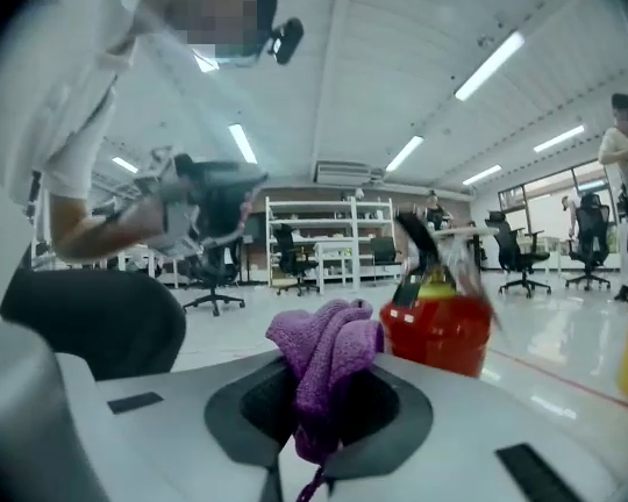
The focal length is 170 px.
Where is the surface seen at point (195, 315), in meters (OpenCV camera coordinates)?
(-1.128, 0.596, 1.440)

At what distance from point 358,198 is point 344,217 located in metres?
0.585

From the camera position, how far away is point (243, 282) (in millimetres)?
3827

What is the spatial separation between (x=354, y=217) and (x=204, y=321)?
3.335 m

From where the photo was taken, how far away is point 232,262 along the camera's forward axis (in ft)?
5.364

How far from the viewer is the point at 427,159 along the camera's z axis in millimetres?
3406

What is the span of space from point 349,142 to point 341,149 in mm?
273

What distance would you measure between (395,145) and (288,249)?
2.986 meters

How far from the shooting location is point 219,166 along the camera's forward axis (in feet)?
0.681

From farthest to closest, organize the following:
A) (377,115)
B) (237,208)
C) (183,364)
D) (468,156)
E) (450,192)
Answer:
1. (450,192)
2. (468,156)
3. (377,115)
4. (183,364)
5. (237,208)

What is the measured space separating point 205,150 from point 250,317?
11.156 ft

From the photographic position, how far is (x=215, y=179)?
20.7cm

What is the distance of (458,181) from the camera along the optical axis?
3914mm

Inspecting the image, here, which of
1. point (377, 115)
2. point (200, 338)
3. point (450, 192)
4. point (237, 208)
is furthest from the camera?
point (450, 192)

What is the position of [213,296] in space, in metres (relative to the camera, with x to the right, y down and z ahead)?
(-1.038, 0.461, 1.644)

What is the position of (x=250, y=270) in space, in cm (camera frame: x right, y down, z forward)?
(-147.1, 43.6, 393.7)

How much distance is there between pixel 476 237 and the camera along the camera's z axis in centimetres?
154.0

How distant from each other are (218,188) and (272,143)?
3.536 meters

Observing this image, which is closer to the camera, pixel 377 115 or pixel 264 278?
pixel 377 115

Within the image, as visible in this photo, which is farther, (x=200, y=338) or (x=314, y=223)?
(x=314, y=223)

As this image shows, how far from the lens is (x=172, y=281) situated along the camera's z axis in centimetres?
346.9

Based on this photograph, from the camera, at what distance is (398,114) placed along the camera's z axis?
226.0cm

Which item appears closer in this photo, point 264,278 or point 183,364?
point 183,364
